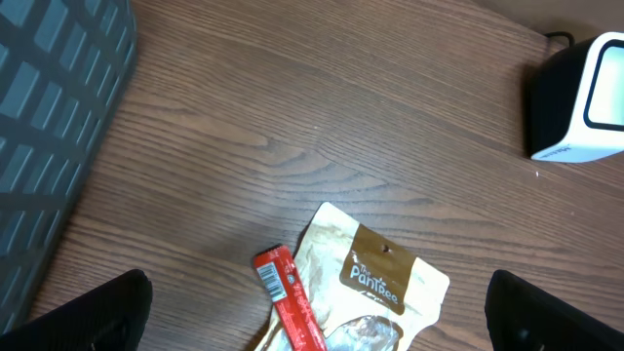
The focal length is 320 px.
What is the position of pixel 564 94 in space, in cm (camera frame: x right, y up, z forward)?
(25.8, 8.5, 32.3)

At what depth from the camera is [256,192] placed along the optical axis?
301 millimetres

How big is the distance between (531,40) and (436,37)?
0.14 meters

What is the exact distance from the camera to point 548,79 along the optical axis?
34.4 centimetres

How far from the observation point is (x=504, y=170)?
1.186 ft

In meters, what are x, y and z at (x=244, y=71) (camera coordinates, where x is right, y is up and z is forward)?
(-0.069, 0.104, 0.314)

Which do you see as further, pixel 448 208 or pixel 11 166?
pixel 448 208

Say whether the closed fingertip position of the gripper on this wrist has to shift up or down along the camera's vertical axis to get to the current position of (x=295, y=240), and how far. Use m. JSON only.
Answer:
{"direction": "down", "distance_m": 0.027}

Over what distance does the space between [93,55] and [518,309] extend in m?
0.25

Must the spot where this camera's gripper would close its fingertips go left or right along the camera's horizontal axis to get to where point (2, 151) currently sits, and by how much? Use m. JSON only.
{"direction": "left", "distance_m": 0.147}

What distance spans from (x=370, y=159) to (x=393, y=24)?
159 millimetres

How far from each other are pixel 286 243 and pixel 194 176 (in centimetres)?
10.5

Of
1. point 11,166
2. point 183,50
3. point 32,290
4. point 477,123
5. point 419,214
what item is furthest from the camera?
point 477,123

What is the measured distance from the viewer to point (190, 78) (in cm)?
30.2

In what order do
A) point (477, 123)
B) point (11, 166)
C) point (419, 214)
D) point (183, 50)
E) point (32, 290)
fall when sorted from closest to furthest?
point (11, 166), point (32, 290), point (183, 50), point (419, 214), point (477, 123)

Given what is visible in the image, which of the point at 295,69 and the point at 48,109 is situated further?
the point at 295,69

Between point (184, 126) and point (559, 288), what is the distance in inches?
17.37

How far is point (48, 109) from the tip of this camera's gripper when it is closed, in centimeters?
18.0

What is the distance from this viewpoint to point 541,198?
1.205ft

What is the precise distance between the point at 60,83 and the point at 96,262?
0.525 feet

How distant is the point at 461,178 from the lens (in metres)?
0.35

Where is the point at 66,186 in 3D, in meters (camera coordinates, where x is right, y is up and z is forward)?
(-0.178, -0.007, 0.226)

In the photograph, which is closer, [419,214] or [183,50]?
[183,50]

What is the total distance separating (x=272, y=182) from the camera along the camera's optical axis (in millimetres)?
306

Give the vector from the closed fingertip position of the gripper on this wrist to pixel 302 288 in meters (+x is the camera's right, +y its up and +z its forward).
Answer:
(-0.009, -0.065, 0.185)

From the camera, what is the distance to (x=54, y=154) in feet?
0.63

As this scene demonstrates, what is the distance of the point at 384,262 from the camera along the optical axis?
0.30 m
